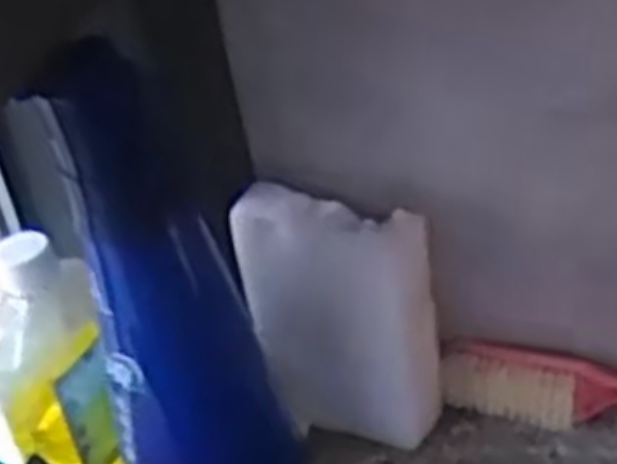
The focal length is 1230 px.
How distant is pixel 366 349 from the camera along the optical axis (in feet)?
2.089

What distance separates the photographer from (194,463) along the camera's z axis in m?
0.601

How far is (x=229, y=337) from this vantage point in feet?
1.961

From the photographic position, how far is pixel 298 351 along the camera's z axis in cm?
64.7

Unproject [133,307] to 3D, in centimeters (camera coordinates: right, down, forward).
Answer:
(-7.8, 3.3, 56.7)

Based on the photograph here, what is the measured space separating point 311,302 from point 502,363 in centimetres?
11.7

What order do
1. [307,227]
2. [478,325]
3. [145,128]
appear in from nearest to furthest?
[145,128], [307,227], [478,325]

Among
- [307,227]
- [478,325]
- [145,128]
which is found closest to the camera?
[145,128]

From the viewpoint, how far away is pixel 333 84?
0.611m

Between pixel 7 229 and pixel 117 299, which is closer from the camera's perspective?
pixel 117 299

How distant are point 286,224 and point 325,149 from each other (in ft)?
0.160

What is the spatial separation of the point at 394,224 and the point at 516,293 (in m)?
0.097

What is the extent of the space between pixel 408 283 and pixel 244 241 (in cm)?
8.4

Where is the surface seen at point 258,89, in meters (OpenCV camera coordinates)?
(-0.025, -0.071, 0.619)

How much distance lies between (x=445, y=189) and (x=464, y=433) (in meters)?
0.132

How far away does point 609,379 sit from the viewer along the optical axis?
2.133 feet

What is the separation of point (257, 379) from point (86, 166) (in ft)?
0.489

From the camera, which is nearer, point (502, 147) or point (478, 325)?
point (502, 147)

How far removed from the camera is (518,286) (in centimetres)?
65.3

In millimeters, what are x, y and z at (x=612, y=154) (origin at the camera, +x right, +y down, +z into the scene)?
(146, -37, 584)

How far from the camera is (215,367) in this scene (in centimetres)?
59.6

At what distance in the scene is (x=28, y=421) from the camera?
2.050 ft

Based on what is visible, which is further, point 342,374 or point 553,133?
point 342,374
